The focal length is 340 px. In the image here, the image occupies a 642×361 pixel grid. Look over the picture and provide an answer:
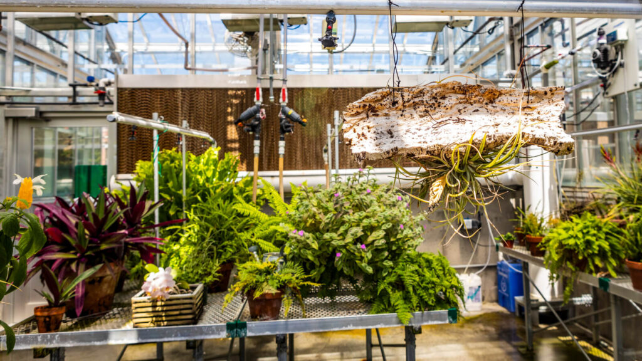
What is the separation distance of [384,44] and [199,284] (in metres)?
3.35

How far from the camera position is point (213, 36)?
3.85 meters

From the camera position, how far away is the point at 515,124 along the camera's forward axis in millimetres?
798

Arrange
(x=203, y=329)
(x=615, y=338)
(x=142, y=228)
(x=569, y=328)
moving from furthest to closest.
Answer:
1. (x=569, y=328)
2. (x=615, y=338)
3. (x=142, y=228)
4. (x=203, y=329)

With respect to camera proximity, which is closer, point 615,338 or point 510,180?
point 615,338

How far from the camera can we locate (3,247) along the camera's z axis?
0.83 m

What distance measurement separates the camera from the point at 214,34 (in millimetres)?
3895

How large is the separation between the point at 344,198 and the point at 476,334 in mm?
2405

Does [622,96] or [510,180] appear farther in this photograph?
[510,180]

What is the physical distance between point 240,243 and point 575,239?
2136mm

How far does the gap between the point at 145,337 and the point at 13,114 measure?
11.7 ft

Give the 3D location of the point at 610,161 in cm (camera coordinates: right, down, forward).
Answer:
(239, -16, 283)

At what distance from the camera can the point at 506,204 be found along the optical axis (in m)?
4.05

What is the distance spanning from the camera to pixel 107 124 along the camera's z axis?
3.88m

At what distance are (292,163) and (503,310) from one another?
2.90 metres

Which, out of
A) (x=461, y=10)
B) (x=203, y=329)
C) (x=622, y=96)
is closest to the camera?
(x=461, y=10)

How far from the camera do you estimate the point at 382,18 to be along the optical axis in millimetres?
4012

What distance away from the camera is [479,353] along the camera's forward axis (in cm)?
296

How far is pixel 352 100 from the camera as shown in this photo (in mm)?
3760

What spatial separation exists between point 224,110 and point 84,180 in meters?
1.86

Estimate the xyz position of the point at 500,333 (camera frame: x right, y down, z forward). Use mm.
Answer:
(1749, 1487, 3336)

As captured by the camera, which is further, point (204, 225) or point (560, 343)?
point (560, 343)

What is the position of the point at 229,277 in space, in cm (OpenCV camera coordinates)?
(-58, 61, 217)
